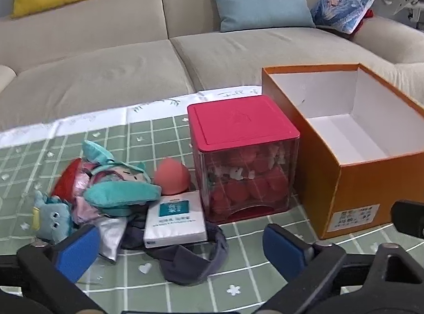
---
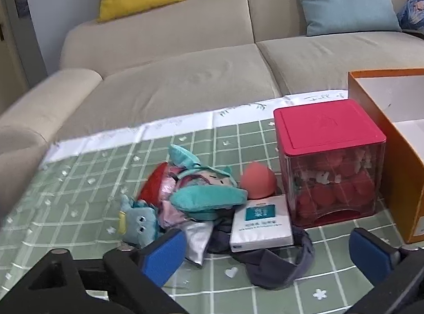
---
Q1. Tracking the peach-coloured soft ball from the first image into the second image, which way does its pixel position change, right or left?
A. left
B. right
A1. B

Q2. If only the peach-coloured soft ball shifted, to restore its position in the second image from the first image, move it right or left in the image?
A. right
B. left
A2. A

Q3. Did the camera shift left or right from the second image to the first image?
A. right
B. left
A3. A

